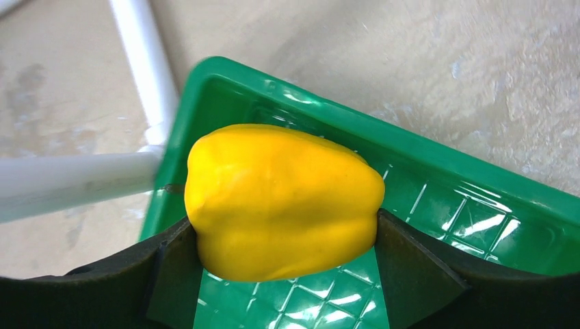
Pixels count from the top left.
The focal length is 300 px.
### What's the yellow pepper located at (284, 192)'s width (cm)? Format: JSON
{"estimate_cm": 8.1}

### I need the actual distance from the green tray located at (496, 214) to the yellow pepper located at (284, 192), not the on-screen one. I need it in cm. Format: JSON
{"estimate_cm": 15.1}

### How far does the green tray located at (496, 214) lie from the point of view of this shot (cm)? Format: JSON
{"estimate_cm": 18.5}

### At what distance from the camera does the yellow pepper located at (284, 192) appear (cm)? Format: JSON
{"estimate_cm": 11.1}

